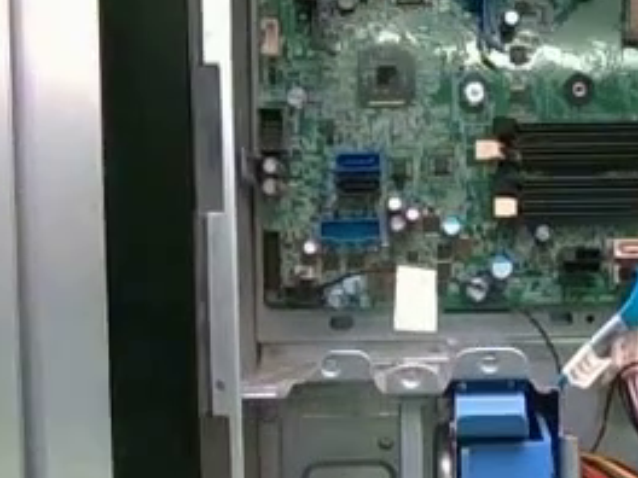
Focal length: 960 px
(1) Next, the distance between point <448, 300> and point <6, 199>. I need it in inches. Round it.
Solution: Roughly 7 in.
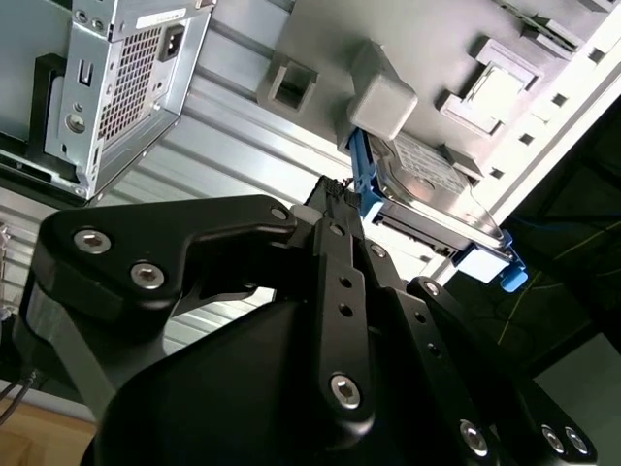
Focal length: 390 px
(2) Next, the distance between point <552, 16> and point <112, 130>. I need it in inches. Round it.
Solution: Roughly 13 in.
